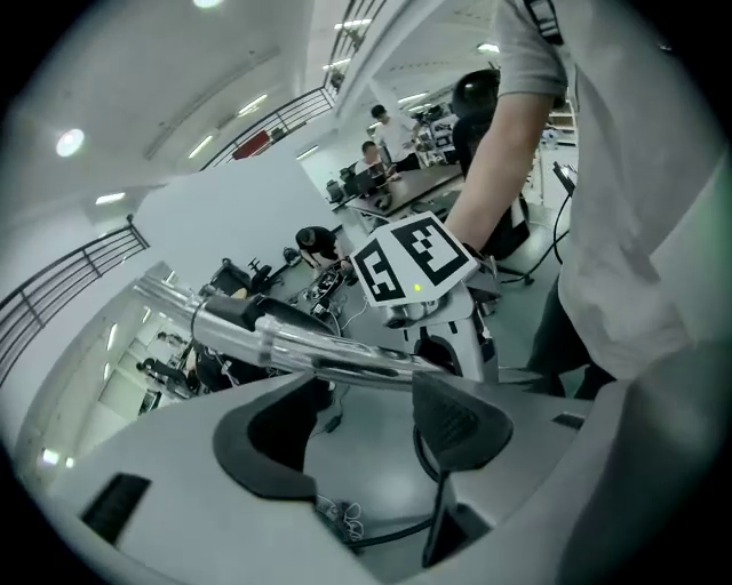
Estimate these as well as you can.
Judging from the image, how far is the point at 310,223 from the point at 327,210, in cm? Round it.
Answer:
48 centimetres
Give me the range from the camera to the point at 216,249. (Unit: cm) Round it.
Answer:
304 centimetres
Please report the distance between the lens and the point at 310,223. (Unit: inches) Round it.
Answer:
144 inches
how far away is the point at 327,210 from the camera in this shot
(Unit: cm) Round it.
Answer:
369 centimetres
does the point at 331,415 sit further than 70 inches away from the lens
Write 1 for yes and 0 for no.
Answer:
0
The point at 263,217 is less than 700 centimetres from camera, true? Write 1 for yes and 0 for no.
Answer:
1
